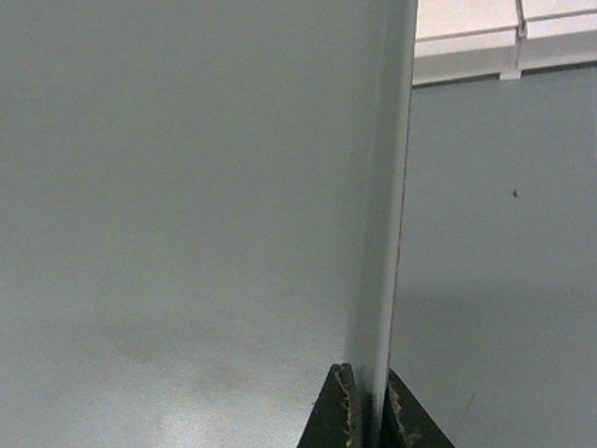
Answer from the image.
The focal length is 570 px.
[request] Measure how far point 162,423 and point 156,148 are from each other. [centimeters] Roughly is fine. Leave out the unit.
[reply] 7
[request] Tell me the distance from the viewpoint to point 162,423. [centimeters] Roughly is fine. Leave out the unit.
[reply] 11
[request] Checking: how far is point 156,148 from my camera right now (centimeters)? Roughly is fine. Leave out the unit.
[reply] 14
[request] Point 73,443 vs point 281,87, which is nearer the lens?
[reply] point 73,443
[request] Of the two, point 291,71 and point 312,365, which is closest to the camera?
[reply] point 312,365
